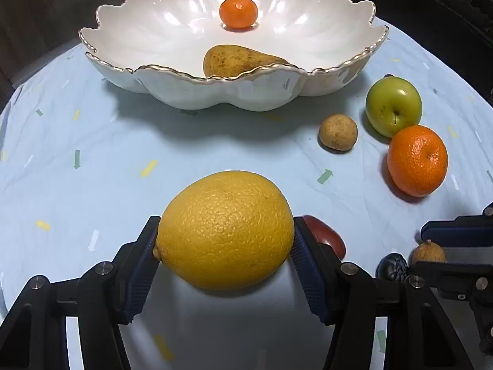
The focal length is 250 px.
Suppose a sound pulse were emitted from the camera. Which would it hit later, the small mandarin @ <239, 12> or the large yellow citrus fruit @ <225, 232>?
the small mandarin
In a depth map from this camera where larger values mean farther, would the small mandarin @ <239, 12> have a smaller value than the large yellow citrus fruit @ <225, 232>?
no
